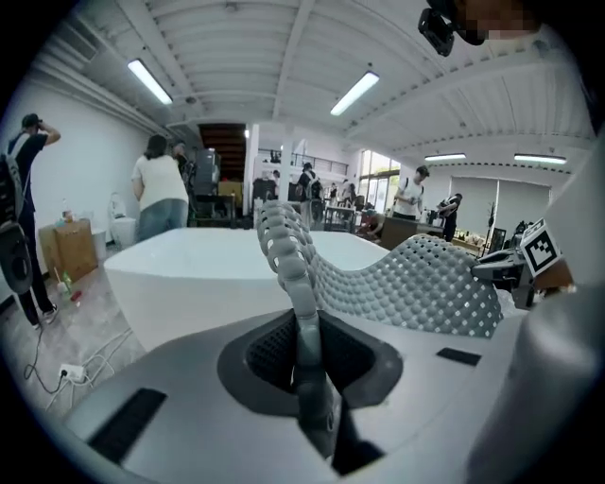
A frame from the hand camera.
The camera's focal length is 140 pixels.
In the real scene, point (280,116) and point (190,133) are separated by 8.5 feet, point to point.
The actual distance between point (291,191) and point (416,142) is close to 11.8 feet.
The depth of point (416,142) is 9.0 feet.
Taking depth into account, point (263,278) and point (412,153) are 16.1 feet apart.
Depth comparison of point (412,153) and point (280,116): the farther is point (412,153).
